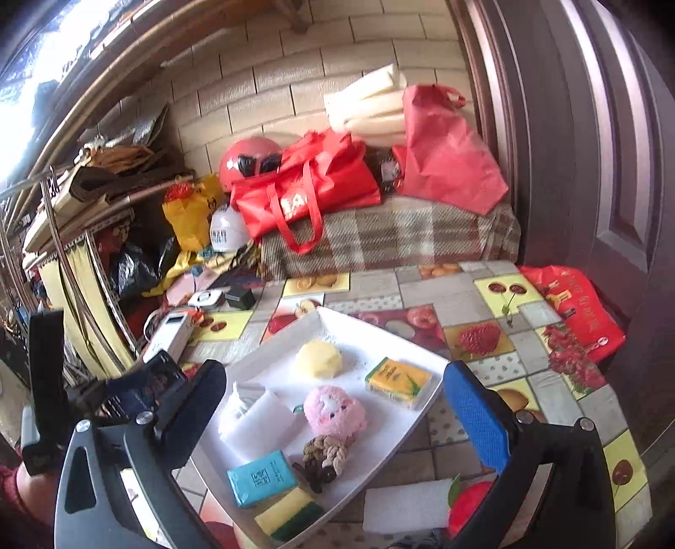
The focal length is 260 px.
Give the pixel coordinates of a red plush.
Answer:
[468,507]

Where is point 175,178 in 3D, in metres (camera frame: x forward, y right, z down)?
(0.825, -0.630, -0.427)

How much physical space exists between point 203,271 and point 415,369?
0.778 m

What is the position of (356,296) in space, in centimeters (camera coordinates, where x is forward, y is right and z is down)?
(53.8, 4.6, 2.1)

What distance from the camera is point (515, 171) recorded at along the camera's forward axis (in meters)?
0.545

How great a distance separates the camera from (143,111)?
31.22 inches

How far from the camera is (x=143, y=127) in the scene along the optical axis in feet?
2.399

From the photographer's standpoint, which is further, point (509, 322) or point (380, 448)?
point (509, 322)

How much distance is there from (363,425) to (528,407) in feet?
0.704

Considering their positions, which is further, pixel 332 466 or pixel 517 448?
pixel 332 466

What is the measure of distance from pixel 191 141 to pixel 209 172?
18.4 cm

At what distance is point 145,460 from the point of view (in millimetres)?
45

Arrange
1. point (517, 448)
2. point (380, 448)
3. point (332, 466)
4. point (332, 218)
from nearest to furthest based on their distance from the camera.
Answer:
point (517, 448), point (332, 466), point (380, 448), point (332, 218)

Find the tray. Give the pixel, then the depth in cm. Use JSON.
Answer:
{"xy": [393, 428], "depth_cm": 27.0}

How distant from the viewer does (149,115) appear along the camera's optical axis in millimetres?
754

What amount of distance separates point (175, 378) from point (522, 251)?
86.9cm

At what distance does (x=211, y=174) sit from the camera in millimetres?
951

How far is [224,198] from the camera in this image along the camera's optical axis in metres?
0.888

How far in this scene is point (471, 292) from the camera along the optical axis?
0.460 meters
